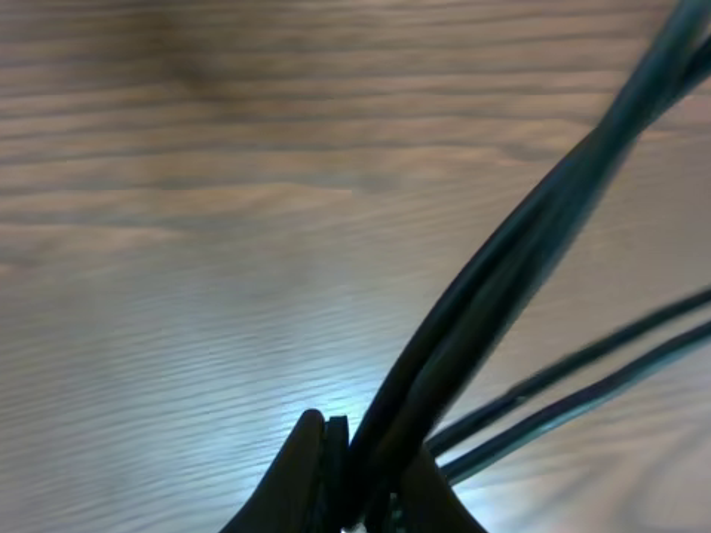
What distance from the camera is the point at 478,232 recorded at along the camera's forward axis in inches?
10.08

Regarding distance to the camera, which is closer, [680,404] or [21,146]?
[21,146]

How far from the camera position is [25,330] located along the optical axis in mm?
212

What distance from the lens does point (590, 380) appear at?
10.96 inches

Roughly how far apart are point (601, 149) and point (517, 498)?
0.203 meters

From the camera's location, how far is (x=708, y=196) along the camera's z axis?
288mm

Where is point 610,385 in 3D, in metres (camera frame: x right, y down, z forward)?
(0.150, 0.070, 0.282)

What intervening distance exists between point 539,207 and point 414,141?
0.079 m

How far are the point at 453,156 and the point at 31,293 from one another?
209 mm

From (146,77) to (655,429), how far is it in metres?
0.341

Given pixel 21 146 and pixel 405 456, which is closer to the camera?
pixel 405 456

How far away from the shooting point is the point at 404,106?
0.796ft

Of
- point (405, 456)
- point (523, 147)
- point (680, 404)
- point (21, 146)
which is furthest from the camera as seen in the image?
point (680, 404)

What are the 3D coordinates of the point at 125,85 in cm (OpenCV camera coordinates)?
(-10.3, -8.1, 21.4)

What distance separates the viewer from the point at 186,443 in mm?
231

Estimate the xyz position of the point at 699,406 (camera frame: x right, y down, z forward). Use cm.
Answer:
(21.5, 8.7, 29.8)

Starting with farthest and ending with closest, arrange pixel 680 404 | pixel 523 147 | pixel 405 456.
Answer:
pixel 680 404 → pixel 523 147 → pixel 405 456

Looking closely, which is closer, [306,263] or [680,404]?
[306,263]

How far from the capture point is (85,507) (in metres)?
0.223

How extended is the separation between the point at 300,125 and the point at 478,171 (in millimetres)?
95

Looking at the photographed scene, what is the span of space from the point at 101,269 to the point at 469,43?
211 millimetres

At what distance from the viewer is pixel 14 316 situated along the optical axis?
0.211m

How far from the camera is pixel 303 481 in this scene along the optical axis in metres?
0.066
